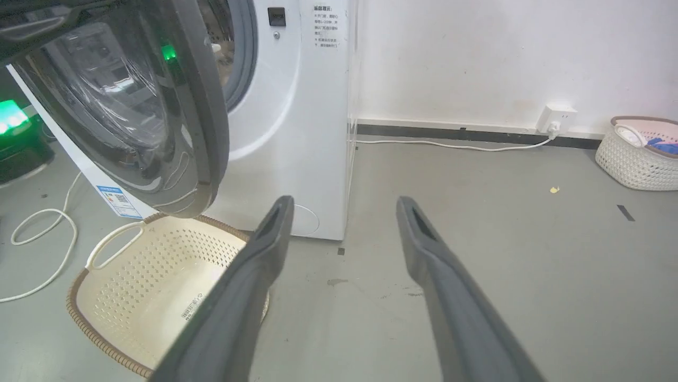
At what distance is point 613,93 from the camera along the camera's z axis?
0.803 metres

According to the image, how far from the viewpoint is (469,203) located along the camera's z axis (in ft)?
2.439

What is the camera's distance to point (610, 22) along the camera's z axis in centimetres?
67.8

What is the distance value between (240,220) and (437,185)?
57.8cm

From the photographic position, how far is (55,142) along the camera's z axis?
3.325ft

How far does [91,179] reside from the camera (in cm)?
58.1

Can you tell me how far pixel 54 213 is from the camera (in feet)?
2.375

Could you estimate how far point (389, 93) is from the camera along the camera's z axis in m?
0.898

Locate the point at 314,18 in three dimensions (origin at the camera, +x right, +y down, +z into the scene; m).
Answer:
(-0.028, -0.210, 0.314)

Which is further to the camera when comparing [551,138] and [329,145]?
[551,138]

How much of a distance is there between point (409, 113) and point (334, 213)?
1.872ft

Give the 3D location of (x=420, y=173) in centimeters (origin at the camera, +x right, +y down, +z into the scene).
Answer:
(26.9, -5.3, 84.4)

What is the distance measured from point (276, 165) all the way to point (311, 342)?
0.339m

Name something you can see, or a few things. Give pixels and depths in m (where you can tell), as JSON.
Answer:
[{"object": "white cable", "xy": [42, 228]}, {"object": "door", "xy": [206, 106]}, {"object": "basket", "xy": [133, 275], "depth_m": 0.501}]

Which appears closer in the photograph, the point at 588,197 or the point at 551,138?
the point at 588,197

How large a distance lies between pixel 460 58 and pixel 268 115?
2.231ft

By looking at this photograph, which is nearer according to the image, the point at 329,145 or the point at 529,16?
the point at 329,145

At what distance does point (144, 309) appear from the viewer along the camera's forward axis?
1.690 feet
